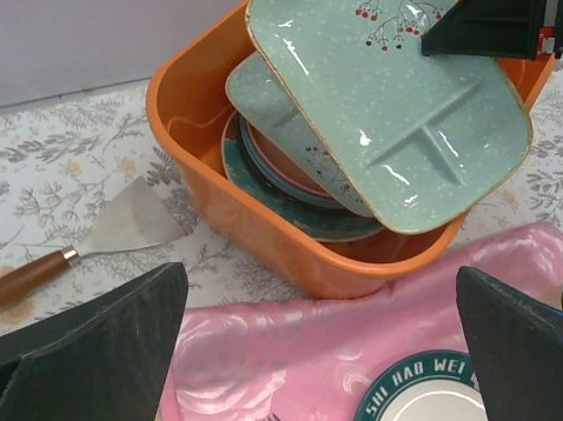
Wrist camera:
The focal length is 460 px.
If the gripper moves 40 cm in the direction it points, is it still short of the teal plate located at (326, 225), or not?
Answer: no
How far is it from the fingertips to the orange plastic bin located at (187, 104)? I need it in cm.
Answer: 33.8 cm
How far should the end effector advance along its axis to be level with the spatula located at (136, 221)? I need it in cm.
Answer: 23.1 cm
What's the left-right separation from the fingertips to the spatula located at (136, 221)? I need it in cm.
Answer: 20.1 cm left
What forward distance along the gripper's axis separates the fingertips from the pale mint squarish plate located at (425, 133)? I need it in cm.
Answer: 18.9 cm
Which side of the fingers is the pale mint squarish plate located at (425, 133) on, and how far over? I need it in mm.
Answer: 76 mm right
